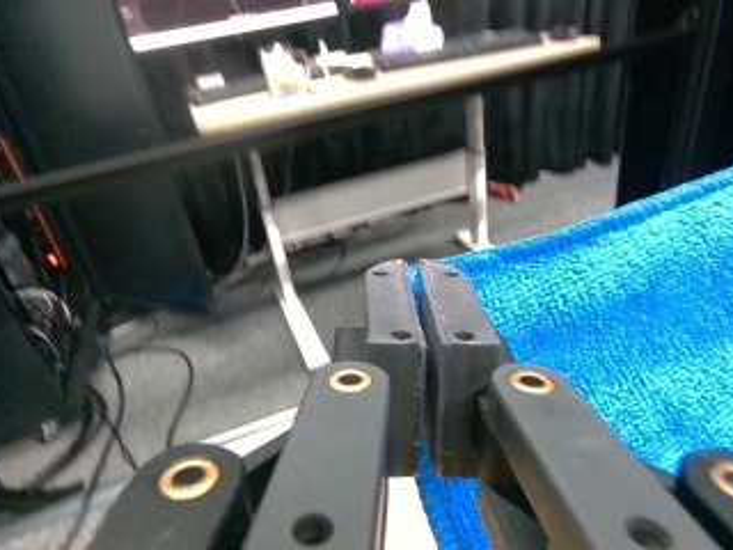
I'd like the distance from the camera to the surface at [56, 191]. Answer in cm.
79.7 centimetres.

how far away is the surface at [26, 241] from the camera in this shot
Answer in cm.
155.7 centimetres.

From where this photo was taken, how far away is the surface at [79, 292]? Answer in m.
1.668 metres.

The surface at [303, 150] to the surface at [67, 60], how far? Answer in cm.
81.8 centimetres.

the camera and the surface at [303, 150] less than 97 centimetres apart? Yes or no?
No.

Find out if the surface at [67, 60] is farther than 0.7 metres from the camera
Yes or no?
Yes.

